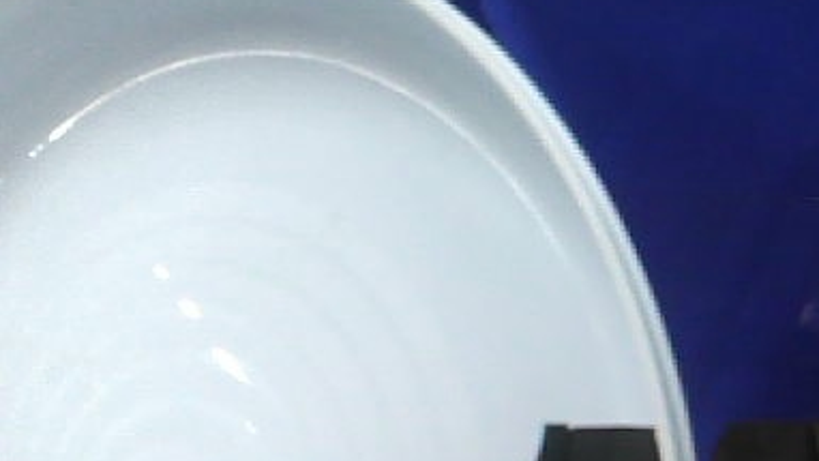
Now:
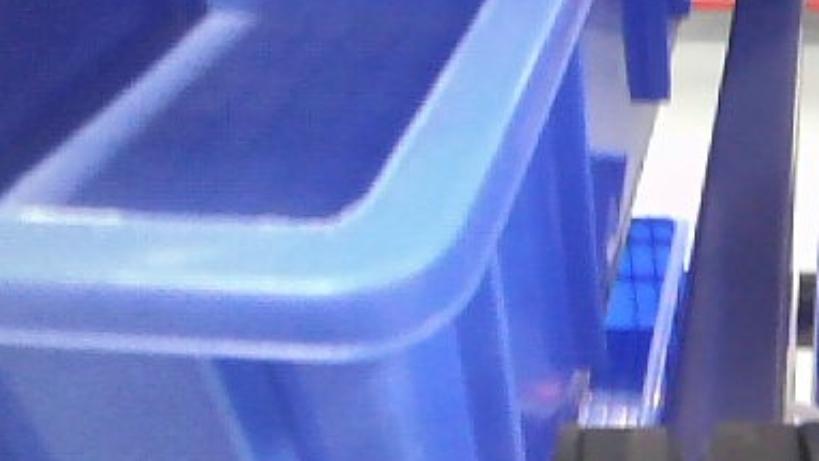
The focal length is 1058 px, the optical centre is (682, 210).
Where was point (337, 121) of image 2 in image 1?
[681, 318]
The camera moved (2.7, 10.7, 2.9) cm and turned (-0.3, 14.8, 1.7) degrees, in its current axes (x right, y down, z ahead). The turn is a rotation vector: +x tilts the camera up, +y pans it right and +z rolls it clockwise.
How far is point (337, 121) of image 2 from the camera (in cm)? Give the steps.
In image 1: (681, 318)
Lens distortion: small
With the camera's turn undone = (681, 318) rotated by (0.3, -14.8, -1.7) degrees = (405, 320)
Shift in y = 320 - 121 = 199 px
Pixels from centre = 320 - 210 = 110 px
Depth = (focal length · move down - pixels from centre · move ahead) / shift = (1058 · 10.7 - 110 · 2.9) / 199 = (11320.6 - 319) / 199 = 11001.6 / 199 = 55.3 cm
